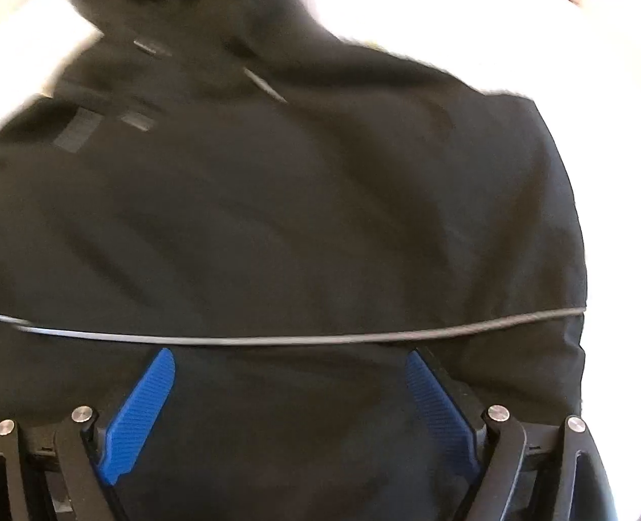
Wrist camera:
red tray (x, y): red tray not found
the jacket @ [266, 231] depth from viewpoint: 17.3 cm
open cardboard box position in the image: not visible
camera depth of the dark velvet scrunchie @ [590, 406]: dark velvet scrunchie not found
